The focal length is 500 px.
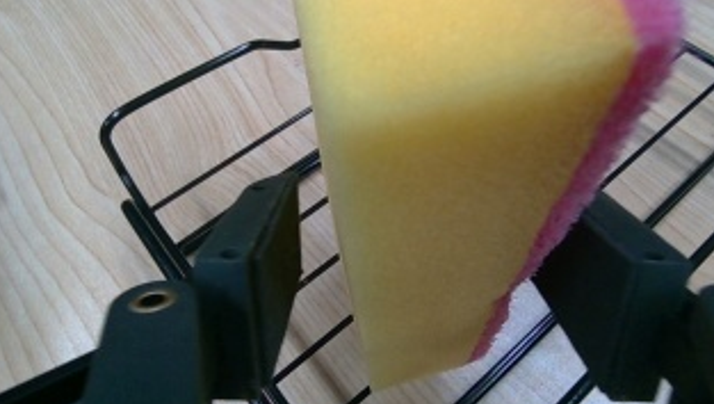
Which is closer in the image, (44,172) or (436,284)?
(436,284)

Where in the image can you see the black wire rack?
(165, 94)

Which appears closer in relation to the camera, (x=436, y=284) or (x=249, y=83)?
(x=436, y=284)

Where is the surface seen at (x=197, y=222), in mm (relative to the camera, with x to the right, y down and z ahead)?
(-62, 8, 197)

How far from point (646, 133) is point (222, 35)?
0.206 m

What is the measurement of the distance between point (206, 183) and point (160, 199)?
19 millimetres

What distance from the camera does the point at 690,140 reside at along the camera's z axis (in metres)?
0.200

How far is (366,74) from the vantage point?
0.120 ft

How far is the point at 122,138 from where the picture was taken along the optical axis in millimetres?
224

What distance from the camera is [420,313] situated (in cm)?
7.8

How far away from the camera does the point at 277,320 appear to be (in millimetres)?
85

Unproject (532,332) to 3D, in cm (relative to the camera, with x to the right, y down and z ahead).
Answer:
(5.9, 4.3, 16.2)

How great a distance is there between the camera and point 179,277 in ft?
0.429

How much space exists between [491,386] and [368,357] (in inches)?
3.02

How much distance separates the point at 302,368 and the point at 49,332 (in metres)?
0.093

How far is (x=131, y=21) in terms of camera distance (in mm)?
266

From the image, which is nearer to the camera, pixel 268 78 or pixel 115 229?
pixel 115 229

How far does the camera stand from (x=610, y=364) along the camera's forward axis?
0.250ft
